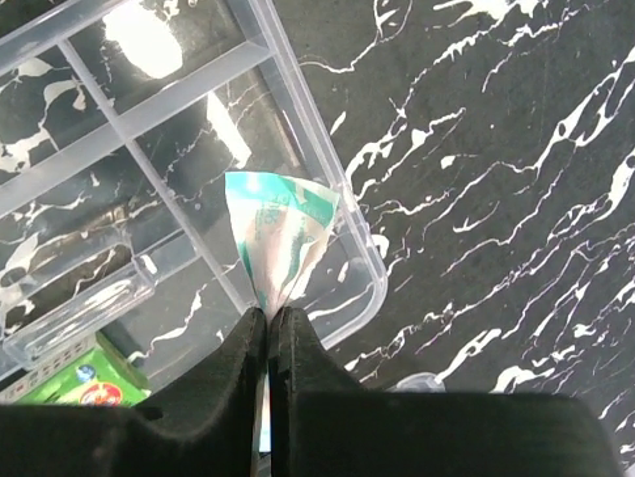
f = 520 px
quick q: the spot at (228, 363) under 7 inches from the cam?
yes
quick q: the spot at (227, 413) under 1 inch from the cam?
no
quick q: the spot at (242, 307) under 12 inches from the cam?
yes
